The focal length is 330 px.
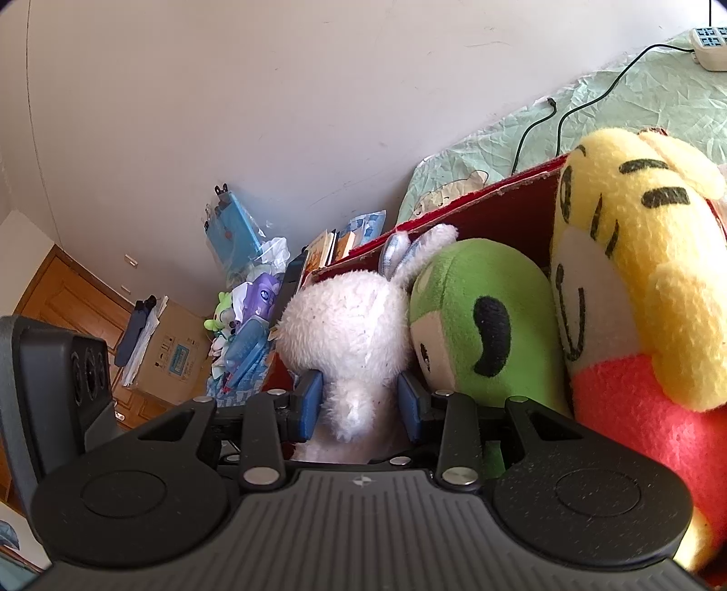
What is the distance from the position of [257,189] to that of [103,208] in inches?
34.94

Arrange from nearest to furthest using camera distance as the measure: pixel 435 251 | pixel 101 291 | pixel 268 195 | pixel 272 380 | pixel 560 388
pixel 560 388
pixel 435 251
pixel 272 380
pixel 268 195
pixel 101 291

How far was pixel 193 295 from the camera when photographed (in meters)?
1.511

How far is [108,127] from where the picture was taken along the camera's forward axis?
0.714 m

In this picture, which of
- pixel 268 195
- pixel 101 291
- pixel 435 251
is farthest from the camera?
pixel 101 291

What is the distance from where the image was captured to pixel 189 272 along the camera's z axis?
1319 mm

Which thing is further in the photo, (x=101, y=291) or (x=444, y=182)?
(x=101, y=291)

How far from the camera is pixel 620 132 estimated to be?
85 mm

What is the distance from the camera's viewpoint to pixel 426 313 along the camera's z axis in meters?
0.135

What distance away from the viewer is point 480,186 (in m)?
0.429

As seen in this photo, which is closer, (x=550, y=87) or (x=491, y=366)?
(x=491, y=366)

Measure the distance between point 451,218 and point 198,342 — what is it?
1.176 meters

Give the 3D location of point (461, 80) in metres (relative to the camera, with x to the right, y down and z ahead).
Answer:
(0.164, -0.352, 0.469)

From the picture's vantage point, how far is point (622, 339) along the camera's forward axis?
0.256 ft

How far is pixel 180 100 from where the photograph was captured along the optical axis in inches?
24.25

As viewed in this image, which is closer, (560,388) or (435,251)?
(560,388)

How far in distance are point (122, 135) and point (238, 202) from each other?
46.3cm

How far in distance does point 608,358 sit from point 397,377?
79 mm

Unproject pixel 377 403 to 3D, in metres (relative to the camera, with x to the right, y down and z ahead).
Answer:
(0.005, 0.043, 0.125)

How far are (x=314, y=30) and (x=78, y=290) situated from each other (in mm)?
2449

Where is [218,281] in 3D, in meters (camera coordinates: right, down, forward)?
(-0.593, -0.040, 1.296)

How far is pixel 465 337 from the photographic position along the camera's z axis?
121 mm
